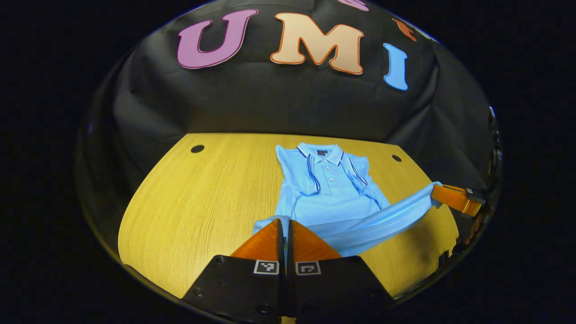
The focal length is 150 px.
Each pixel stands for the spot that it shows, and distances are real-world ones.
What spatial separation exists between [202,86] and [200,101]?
0.071 m

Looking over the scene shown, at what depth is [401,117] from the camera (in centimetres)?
51.8

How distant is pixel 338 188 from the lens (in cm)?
35.5

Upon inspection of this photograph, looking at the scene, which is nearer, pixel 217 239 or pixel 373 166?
pixel 217 239

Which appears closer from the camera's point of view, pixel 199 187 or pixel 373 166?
pixel 199 187

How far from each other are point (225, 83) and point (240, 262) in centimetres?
52.5

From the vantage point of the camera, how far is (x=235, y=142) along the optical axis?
501 millimetres

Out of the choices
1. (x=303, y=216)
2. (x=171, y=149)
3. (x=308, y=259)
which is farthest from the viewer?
(x=171, y=149)

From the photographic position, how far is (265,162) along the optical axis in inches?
16.63

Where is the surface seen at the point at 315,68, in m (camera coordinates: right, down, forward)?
(0.093, -0.365, 0.372)

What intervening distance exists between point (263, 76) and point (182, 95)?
1.044 ft

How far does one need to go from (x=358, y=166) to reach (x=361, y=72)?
39.9 centimetres

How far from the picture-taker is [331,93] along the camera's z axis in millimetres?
447

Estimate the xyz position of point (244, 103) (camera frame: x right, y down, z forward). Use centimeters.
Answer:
(-15.4, -24.6, 45.4)

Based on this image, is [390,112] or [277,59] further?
[390,112]

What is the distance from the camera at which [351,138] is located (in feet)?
1.984

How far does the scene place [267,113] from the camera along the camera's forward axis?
0.496m

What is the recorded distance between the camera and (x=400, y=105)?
466 mm

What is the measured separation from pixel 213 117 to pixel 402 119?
2.865 feet

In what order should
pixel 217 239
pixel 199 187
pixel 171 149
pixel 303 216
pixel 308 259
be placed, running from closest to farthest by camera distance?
pixel 308 259 < pixel 217 239 < pixel 303 216 < pixel 199 187 < pixel 171 149

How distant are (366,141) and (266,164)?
502 mm

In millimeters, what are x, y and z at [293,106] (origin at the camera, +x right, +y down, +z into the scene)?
(21, -239, 483)

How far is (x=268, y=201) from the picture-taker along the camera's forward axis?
1.012 feet
